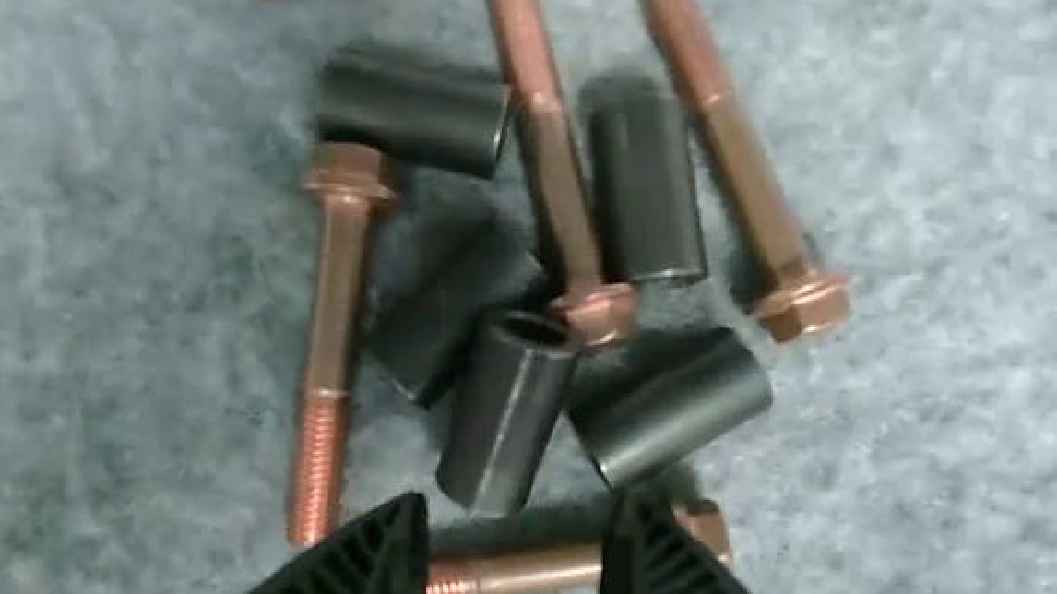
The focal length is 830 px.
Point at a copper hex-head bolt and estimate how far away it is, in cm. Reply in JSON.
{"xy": [805, 303], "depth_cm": 14.7}
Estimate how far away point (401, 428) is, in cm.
15.9
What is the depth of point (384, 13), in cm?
16.4
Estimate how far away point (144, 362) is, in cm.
15.9
